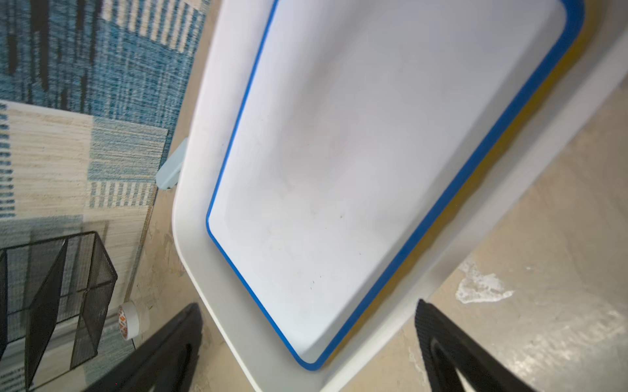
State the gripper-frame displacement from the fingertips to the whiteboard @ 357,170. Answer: Right by 3.7cm; up by 2.2cm; forward by 11.1cm.
